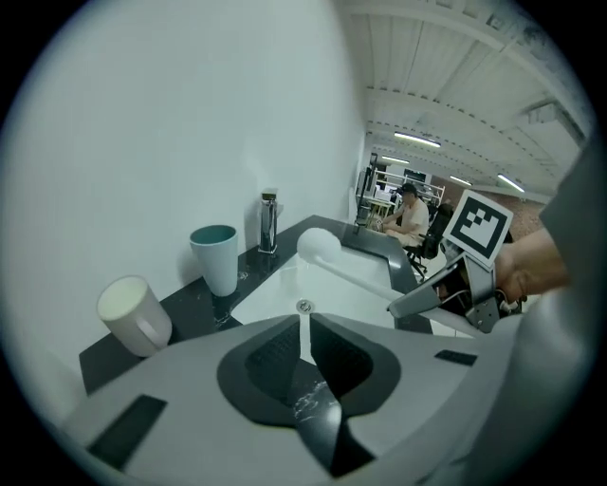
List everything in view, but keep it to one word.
Cups

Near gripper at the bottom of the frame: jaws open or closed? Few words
Slightly open

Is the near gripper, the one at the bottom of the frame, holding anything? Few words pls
No, nothing held

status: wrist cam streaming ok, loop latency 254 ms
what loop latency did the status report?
The reported loop latency is 254 ms.

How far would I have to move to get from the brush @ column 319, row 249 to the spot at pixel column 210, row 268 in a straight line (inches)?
9.9 in

